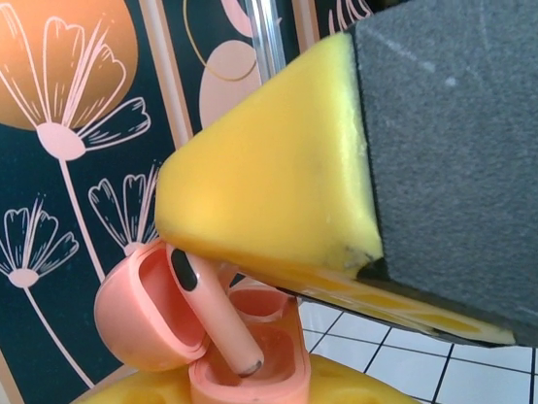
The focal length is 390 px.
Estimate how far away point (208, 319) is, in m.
0.064
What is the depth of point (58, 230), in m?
0.445
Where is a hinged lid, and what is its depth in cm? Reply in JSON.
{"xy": [144, 313], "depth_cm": 5.9}
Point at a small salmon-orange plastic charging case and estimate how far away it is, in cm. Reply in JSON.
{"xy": [251, 384], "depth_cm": 6.7}
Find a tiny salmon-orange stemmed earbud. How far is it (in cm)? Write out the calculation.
Position in the image: (219, 316)
Endpoints: (179, 250), (256, 370)
Span in the image = √((256 - 179)² + (370 - 250)²) = 143 px
True span ≈ 2.5 cm
Depth = focal length × true span / span in the image = 390 × 2.5 / 143 = 6.8 cm
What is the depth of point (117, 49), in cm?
49.9
